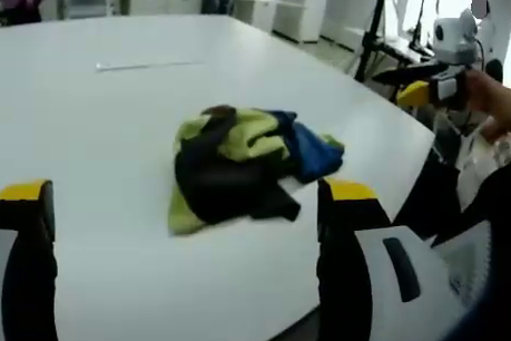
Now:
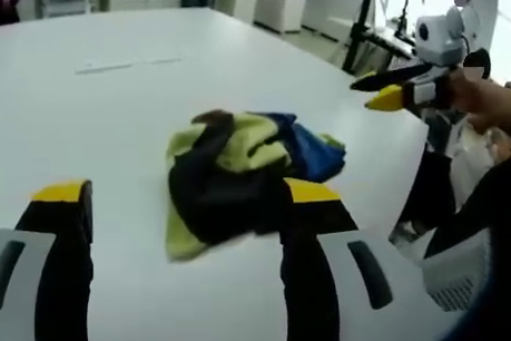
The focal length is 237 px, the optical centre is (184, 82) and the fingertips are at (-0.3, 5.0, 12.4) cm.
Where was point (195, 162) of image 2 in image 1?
[199, 148]
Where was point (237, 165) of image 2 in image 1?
[237, 153]
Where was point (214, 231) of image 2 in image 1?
[213, 211]
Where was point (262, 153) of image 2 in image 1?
[260, 144]
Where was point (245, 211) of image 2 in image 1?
[243, 195]
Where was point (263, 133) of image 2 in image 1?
[263, 127]
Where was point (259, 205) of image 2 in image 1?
[256, 191]
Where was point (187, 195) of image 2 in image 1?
[190, 178]
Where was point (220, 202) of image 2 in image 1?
[220, 185]
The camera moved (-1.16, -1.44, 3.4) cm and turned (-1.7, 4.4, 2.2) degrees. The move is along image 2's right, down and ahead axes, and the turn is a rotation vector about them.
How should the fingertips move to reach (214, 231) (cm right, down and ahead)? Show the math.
Match in image 1: (213, 211)
Lens distortion: too large to triangulate
Estimated depth ~ 19.6 cm
Right of the camera ~ 2.9 cm
Down from the camera ~ 14.4 cm
From the fingertips = (right, down, depth) - fingertips = (2.9, 14.4, 19.6) - (-0.3, 5.0, 12.4) = (3.2, 9.4, 7.2) cm
Is that point where the fingertips would close? no
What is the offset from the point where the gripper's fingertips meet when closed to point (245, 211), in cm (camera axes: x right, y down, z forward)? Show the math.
Match in image 1: (243, 195)
Lens distortion: too large to triangulate
Estimated depth ~ 19.9 cm
Right of the camera ~ 5.9 cm
Down from the camera ~ 12.4 cm
From the fingertips = (right, down, depth) - fingertips = (5.9, 12.4, 19.9) - (-0.3, 5.0, 12.4) = (6.2, 7.4, 7.5) cm
Is that point where the fingertips would close? no
